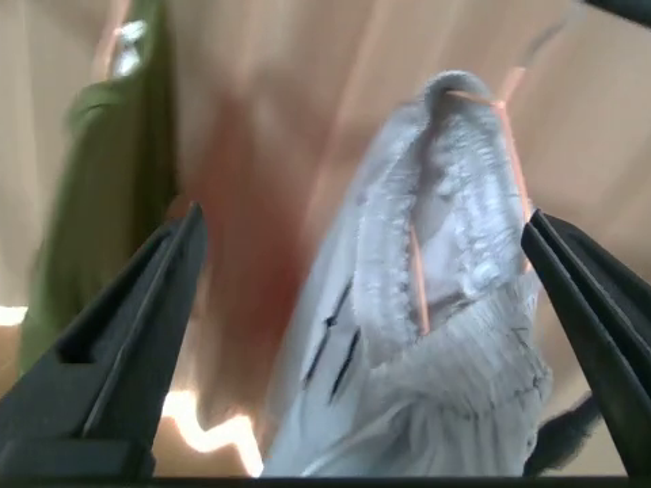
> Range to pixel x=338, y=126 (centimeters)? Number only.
61.8
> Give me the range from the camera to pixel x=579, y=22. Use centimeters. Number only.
47.1
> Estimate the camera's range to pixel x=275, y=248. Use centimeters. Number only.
78.0
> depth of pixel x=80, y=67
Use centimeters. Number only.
65.1
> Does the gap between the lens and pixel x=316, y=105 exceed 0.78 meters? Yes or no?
No.
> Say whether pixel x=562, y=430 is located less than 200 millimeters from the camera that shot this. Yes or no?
No.
